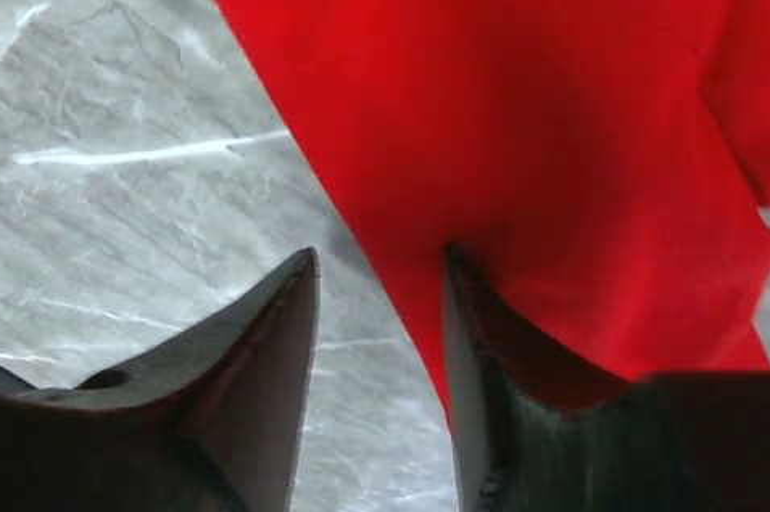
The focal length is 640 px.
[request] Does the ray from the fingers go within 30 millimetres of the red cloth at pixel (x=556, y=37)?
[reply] nope
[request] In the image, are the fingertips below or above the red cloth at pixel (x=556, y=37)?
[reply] below
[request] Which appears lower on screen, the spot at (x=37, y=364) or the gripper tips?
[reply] the spot at (x=37, y=364)
